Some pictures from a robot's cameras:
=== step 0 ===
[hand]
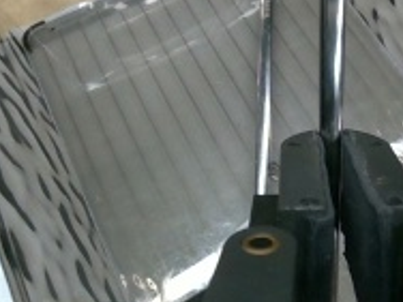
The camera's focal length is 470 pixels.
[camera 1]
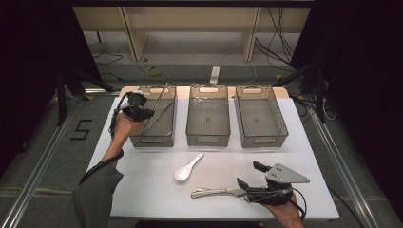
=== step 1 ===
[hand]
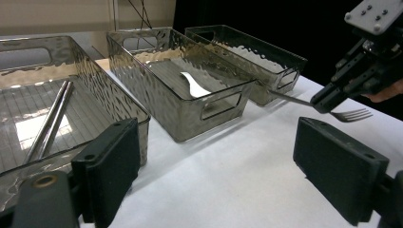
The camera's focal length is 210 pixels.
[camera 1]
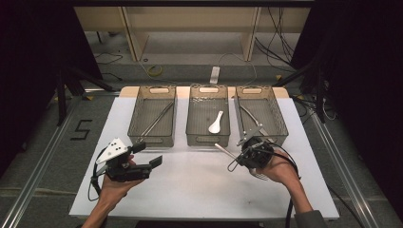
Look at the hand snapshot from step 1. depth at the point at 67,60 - 0.365m
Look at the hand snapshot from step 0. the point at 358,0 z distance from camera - 0.205m
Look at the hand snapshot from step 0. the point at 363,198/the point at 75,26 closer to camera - the point at 363,198
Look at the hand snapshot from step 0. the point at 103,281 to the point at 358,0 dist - 0.160m
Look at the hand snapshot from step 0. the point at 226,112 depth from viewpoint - 0.209m
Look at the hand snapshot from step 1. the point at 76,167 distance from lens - 0.065m
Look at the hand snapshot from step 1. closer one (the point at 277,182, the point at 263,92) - the point at 277,182
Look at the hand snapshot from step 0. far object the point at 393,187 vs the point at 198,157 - the point at 198,157
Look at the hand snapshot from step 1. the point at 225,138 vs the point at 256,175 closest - the point at 256,175
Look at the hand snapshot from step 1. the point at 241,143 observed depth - 0.322m
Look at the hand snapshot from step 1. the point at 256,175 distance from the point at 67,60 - 0.372m
